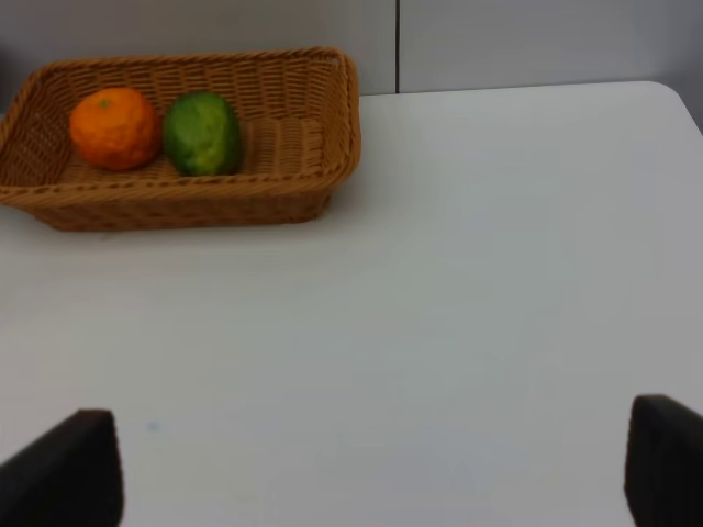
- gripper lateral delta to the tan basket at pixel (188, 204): 12.4 cm left.
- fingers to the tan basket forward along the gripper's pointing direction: 37.9 cm.
